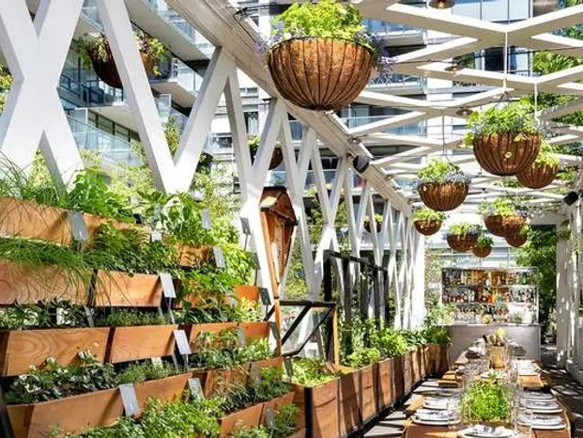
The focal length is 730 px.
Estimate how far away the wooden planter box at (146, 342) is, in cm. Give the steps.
Edge pixels: (108, 347), (174, 343)
Physical size ≈ 33.9 cm
Size in pixels = √((174 − 108)² + (347 − 343)²) = 66 px
Distance from the camera = focal length × physical size / size in pixels = 730 × 33.9 / 66 = 375.0 cm
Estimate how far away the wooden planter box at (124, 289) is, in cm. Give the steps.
Edge pixels: (95, 288), (162, 290)
Physical size ≈ 34.0 cm
Size in pixels = √((162 − 95)² + (290 − 288)²) = 67 px
Distance from the camera = focal length × physical size / size in pixels = 730 × 34.0 / 67 = 370.4 cm
